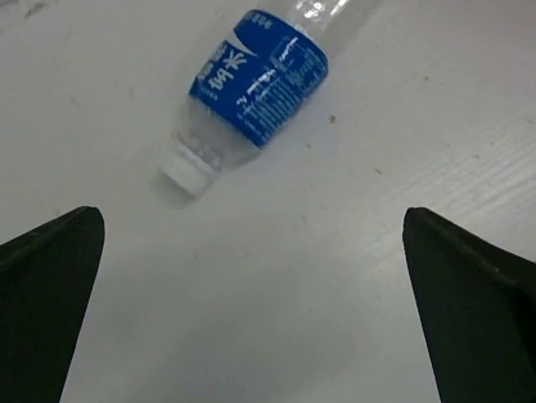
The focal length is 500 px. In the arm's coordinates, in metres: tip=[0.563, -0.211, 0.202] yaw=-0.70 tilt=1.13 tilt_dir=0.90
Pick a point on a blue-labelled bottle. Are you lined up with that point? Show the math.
Blue-labelled bottle: at (268, 80)
Where the gripper would land, going straight down: (279, 257)
Error right in the image ~ -0.004 m
Error up in the image ~ 0.099 m
Image right, in the arm's axes = (cos(yaw), sin(yaw)) = (cos(-0.70), sin(-0.70)) = (0.765, -0.644)
Image up, in the arm's axes = (-sin(yaw), cos(yaw)) = (0.644, 0.765)
Move = error right * image right + error up * image up = -0.004 * (0.765, -0.644) + 0.099 * (0.644, 0.765) = (0.061, 0.078) m
Goal = tip + move = (0.563, -0.211) + (0.061, 0.078) = (0.624, -0.133) m
Distance to move = sqrt(0.061**2 + 0.078**2) = 0.099 m
Lined up (within 0.02 m)? 0.099 >= 0.02, so no
